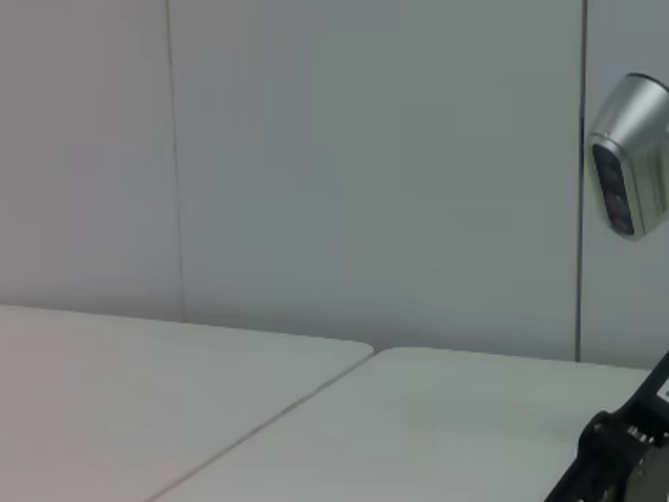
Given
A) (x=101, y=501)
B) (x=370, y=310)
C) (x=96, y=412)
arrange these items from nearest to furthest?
(x=101, y=501), (x=96, y=412), (x=370, y=310)

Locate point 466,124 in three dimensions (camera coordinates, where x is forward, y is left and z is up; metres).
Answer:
(0.890, -0.112, 0.108)

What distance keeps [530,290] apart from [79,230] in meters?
0.452

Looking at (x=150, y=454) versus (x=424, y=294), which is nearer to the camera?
(x=150, y=454)

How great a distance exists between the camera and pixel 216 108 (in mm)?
978

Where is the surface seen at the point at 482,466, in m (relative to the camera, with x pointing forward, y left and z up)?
(0.649, -0.091, -0.133)

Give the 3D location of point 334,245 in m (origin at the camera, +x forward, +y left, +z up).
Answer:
(0.958, 0.000, 0.005)

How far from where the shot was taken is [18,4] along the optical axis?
1.034m

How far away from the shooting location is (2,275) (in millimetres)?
1102

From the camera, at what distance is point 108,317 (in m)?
1.033

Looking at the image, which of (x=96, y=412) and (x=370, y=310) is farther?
(x=370, y=310)

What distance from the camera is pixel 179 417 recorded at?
2.470ft

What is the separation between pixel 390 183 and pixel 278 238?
0.403 feet

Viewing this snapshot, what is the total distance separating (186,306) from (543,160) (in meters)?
0.375

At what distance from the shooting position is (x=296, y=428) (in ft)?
2.377

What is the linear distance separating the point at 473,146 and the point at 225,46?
24.8 cm

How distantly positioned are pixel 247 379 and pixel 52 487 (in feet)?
0.732

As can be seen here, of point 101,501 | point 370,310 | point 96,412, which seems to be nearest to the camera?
point 101,501

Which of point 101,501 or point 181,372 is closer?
point 101,501

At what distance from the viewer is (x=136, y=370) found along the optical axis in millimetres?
862

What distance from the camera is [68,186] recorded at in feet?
3.456

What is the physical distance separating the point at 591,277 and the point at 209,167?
366 mm

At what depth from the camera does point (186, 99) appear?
3.242ft
